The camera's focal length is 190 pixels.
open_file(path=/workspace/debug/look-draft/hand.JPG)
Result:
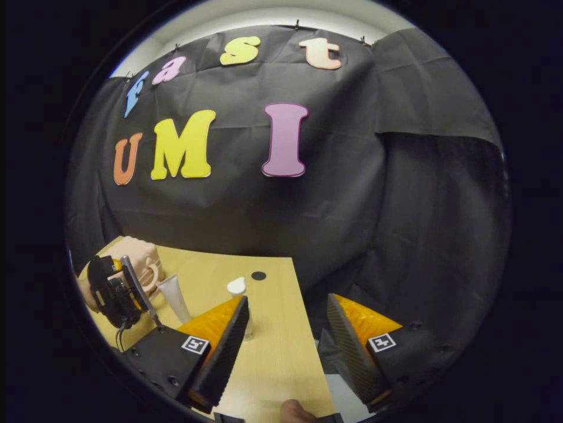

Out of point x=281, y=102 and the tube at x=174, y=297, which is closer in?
The tube at x=174, y=297
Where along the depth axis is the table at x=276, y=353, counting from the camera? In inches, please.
Roughly 12.2 in
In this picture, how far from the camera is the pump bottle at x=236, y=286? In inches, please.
Roughly 12.0 in
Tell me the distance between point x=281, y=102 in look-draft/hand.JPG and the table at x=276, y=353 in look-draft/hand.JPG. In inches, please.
Roughly 35.2 in
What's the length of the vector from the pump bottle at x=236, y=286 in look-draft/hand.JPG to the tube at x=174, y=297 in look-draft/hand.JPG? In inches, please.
Roughly 6.5 in
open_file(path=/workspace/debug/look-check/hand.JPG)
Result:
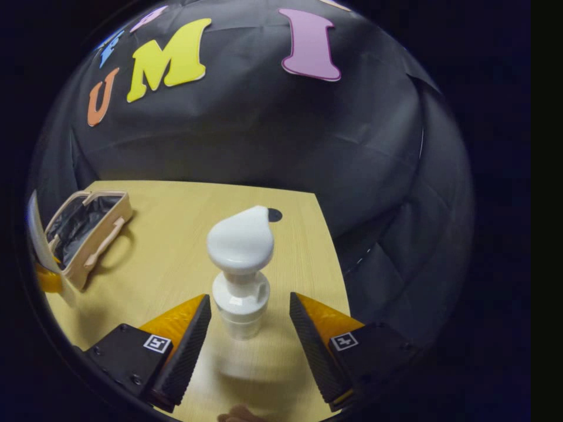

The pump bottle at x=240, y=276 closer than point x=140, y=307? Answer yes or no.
Yes
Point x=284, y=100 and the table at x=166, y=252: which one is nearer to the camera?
The table at x=166, y=252
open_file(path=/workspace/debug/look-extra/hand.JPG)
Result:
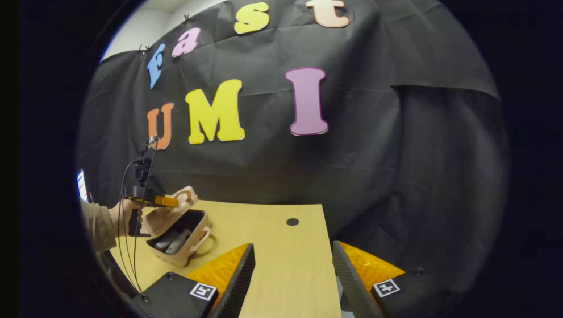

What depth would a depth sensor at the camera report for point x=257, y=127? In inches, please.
Roughly 29.5 in
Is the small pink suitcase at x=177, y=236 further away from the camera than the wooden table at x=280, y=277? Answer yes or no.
Yes
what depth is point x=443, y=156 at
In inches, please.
Roughly 17.9 in
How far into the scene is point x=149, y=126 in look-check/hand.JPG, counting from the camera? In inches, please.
Roughly 16.5 in
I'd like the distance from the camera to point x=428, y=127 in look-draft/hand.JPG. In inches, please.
Roughly 16.3 in
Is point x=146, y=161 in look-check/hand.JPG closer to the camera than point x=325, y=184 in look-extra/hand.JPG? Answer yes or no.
Yes
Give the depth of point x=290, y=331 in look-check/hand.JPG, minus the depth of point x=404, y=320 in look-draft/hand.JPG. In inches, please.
-11.6 in
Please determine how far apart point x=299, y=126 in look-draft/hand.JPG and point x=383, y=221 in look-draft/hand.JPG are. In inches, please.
Roughly 22.4 in
